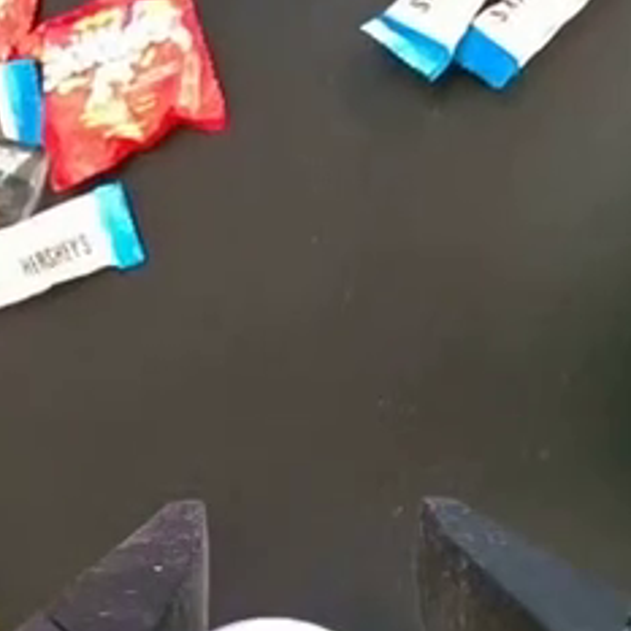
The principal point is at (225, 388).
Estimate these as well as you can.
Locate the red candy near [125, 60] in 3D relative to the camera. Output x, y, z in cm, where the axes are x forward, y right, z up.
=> 35.1, -4.7, 13.0
